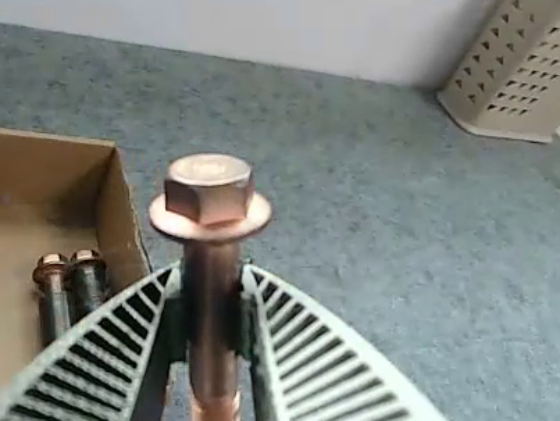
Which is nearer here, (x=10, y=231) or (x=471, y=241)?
(x=10, y=231)

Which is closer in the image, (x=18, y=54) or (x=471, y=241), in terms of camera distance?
(x=18, y=54)

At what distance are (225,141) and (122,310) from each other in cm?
37.1

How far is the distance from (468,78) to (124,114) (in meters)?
0.386

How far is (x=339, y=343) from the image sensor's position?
0.103 metres

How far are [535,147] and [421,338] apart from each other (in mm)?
385

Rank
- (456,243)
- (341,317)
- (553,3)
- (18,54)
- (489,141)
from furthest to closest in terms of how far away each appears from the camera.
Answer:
(489,141)
(553,3)
(456,243)
(18,54)
(341,317)

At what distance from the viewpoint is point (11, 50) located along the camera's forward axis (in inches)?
17.26

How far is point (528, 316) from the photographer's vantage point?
488 millimetres

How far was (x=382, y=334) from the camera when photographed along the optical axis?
16.03 inches

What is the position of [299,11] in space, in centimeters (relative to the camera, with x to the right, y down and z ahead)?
(1.7, -17.8, 55.9)

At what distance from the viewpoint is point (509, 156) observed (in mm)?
673

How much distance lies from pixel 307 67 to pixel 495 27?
0.195 meters

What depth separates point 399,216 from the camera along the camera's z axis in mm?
507

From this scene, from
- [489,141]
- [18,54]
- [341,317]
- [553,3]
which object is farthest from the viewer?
[489,141]

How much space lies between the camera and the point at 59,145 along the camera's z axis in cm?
32.5

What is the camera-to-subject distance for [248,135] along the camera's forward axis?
19.47 inches

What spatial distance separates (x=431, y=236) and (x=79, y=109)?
285mm

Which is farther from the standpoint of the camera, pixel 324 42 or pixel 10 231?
pixel 324 42

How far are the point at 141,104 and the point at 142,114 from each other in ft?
0.037

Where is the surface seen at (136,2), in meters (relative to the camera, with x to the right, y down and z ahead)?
(-0.114, -0.167, 0.489)

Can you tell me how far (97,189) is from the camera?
1.176 feet

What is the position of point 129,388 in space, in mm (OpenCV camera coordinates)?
(-23, 27, 95)
